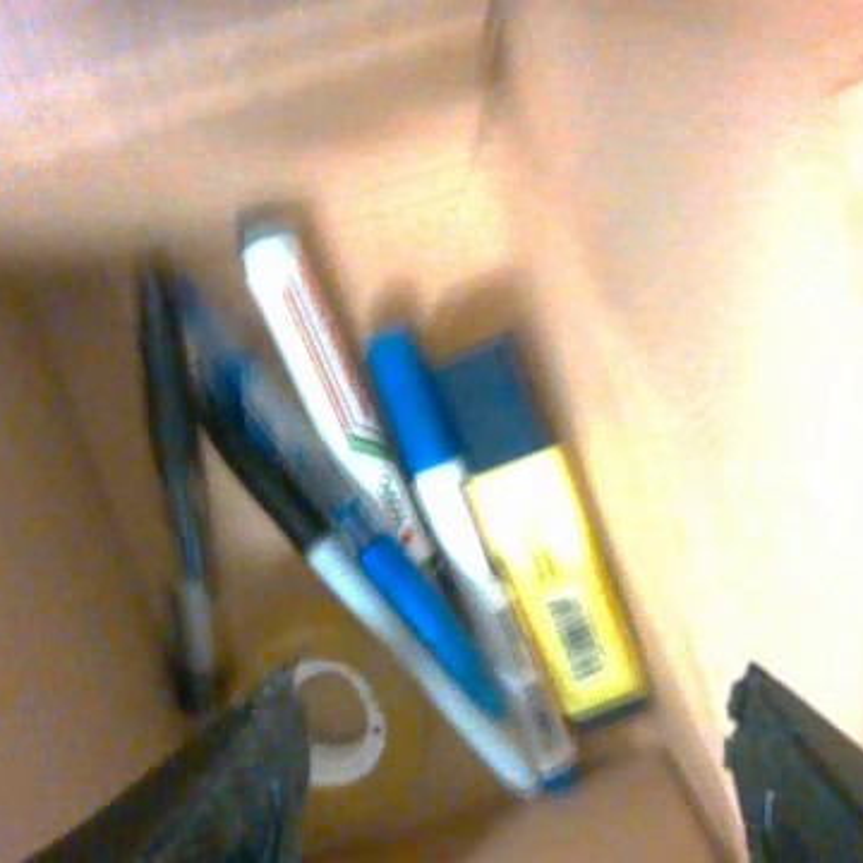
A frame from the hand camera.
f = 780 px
Prompt: Is the lid at (480, 379) inside 280 mm of the manipulator's finger tips?
Response: yes

Prompt: Please estimate how far the yellow highlighter at (528, 514) lies ahead of the gripper tips along its pointing axis. (in millimetres)
Response: about 111 mm

